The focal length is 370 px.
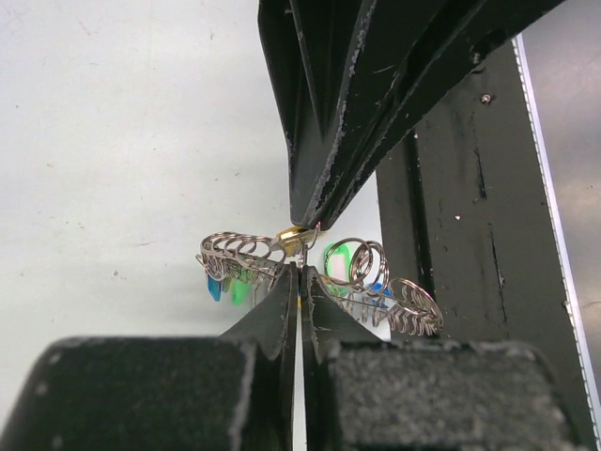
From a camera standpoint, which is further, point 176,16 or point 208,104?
point 176,16

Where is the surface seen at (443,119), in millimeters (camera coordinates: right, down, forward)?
(142, -110, 371)

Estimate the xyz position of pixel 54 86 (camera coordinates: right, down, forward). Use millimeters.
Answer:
(-267, -152, 389)

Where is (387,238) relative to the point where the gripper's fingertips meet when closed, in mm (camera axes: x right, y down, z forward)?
(82, -8, 200)

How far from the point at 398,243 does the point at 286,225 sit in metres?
0.11

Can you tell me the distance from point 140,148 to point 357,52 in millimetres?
335

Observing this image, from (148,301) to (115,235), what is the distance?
2.86 inches

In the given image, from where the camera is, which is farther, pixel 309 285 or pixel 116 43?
pixel 116 43

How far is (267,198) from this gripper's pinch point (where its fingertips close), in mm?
216

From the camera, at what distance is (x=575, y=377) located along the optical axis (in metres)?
0.31

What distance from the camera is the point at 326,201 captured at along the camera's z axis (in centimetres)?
13.1

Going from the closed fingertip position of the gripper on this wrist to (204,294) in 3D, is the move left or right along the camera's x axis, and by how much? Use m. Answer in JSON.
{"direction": "left", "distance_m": 0.089}

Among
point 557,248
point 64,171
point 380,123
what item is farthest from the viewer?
point 64,171

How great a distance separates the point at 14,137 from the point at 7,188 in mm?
56

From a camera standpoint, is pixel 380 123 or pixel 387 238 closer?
pixel 380 123

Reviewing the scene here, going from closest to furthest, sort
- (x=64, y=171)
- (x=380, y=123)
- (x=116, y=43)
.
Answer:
(x=380, y=123)
(x=64, y=171)
(x=116, y=43)

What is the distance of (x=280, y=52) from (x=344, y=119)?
0.05 m

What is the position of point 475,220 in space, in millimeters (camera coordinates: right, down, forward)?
(163, -8, 347)

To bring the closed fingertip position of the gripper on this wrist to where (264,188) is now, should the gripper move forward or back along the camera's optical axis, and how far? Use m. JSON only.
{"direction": "forward", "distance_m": 0.211}

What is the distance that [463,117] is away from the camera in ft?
1.22

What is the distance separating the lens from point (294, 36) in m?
0.13

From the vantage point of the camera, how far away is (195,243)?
0.35m

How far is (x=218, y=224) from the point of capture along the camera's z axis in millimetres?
352

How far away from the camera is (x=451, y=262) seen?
0.34 meters

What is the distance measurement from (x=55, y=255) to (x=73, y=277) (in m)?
0.03

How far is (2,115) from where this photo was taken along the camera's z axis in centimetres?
38.2

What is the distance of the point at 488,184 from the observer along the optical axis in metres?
0.35
